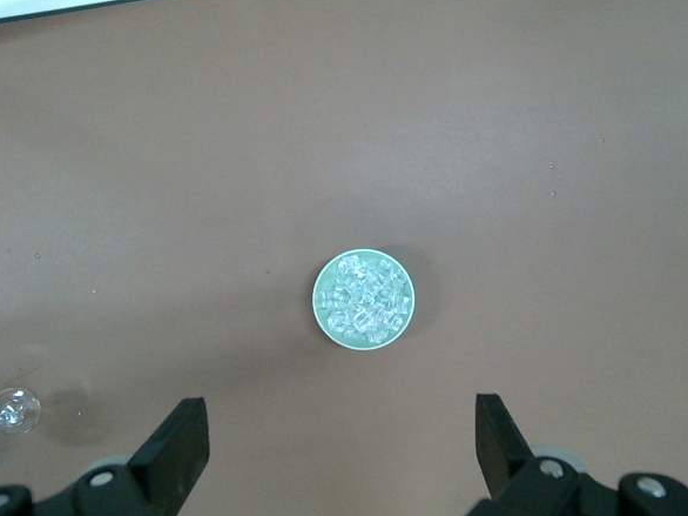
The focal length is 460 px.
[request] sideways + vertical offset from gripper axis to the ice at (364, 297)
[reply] 0.4 centimetres right; 7.1 centimetres down.
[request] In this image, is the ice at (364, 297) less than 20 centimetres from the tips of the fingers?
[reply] No.
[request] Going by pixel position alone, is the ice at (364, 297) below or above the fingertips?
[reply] Above.
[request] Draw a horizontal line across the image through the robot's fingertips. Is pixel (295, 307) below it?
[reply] No.
